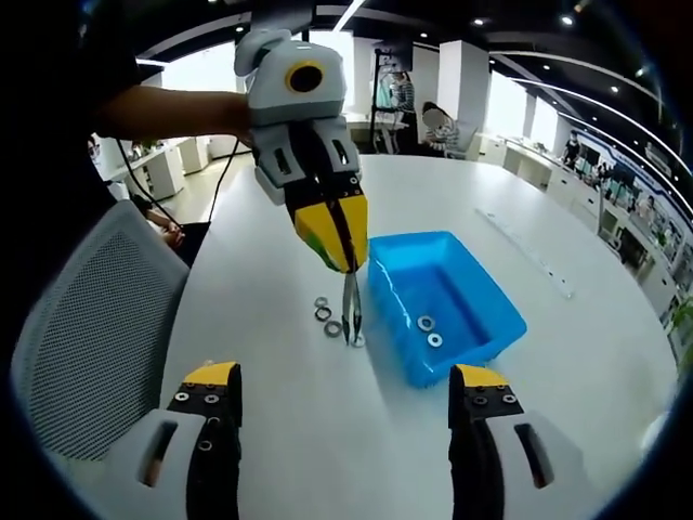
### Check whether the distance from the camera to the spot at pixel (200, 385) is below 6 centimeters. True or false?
false

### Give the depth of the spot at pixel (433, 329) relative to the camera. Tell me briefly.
Roughly 22.6 centimeters from the viewpoint.

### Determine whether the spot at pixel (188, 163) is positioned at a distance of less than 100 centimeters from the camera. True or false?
false

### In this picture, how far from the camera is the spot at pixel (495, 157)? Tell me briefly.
Roughly 241.0 centimeters from the viewpoint.

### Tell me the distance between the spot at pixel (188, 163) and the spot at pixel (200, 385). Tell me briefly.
~432.0 centimeters

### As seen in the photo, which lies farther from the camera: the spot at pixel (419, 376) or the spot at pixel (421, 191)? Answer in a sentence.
The spot at pixel (421, 191) is more distant.

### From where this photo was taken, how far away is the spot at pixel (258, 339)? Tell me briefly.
21.5 centimeters or so.

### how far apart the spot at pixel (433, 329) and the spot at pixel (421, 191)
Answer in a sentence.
I get 39.6 centimeters.

